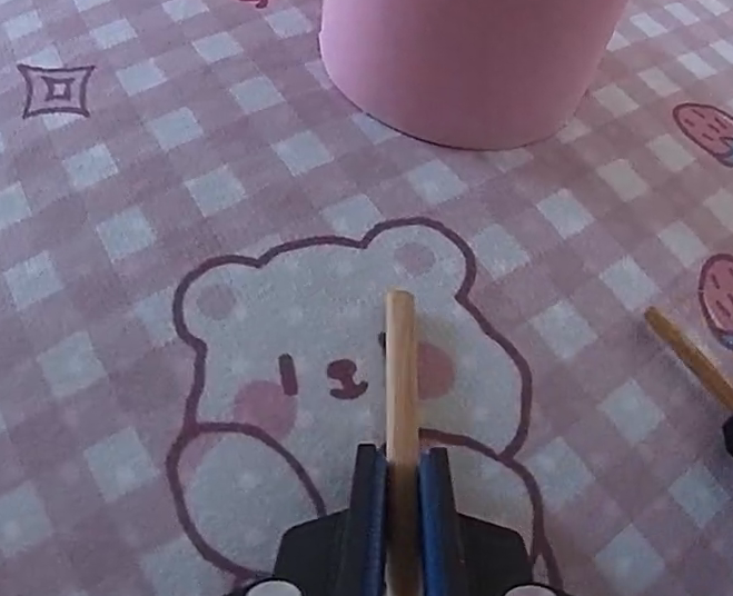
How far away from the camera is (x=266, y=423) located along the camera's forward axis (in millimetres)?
130

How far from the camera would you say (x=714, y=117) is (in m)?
0.197

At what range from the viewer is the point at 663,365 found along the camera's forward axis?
0.480ft

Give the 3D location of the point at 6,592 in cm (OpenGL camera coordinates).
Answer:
(-6.7, -5.4, -10.6)

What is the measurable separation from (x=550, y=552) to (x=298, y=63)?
14.0cm

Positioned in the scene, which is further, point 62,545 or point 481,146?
point 481,146

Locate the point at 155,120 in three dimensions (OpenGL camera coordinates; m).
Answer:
(-0.055, 0.045, -0.167)

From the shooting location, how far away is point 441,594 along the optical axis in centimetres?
8.4

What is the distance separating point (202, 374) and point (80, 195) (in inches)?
2.23

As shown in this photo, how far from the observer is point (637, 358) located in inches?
5.77

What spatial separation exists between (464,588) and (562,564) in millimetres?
47

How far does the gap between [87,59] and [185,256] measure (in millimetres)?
78

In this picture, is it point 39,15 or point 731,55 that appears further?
point 731,55

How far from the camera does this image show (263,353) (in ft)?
0.451

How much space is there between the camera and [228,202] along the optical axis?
156 millimetres

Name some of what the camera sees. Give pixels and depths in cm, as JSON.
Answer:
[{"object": "pale chopstick", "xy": [399, 389], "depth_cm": 13.0}]

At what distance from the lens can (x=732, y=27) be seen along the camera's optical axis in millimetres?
229

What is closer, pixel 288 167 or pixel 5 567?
pixel 5 567
